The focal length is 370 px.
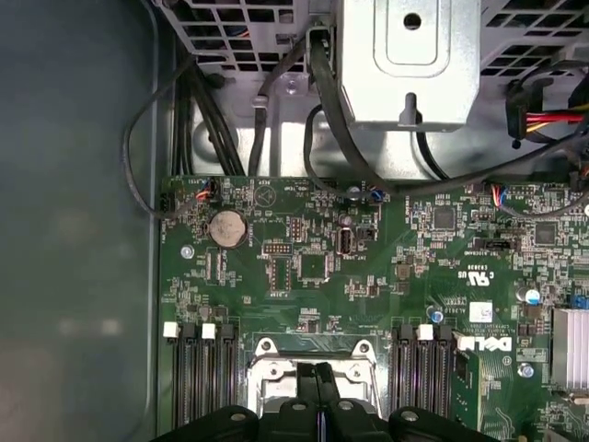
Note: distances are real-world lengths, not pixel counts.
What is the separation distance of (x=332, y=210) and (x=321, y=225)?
1.0 cm

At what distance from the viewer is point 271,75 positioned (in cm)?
21.0

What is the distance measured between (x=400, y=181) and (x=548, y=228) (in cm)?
8.8

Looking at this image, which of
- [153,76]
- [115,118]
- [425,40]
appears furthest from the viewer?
[153,76]

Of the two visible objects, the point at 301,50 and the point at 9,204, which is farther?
the point at 301,50

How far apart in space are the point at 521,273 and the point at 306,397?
15.3cm

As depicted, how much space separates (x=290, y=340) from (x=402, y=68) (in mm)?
151

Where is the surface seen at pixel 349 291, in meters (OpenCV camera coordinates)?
(0.031, 0.038, 0.208)

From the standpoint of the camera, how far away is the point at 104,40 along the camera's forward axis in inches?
5.93

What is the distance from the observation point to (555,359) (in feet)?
0.662

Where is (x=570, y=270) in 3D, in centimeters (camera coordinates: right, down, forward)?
(15.7, 2.6, 20.6)

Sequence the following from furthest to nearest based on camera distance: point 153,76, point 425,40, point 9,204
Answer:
1. point 153,76
2. point 425,40
3. point 9,204

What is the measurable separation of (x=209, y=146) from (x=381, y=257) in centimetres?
12.3

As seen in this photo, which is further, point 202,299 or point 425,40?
point 202,299

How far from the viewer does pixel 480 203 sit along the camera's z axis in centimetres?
20.7

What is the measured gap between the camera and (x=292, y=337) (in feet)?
0.682

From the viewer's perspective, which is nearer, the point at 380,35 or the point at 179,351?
the point at 380,35

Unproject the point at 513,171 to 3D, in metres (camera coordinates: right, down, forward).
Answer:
(0.130, -0.032, 0.215)

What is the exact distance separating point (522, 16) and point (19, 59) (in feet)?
0.608

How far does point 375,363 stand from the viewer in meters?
0.205

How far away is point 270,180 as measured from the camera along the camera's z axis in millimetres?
209

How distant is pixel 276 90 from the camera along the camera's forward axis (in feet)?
0.725

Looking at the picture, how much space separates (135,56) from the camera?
0.589 ft
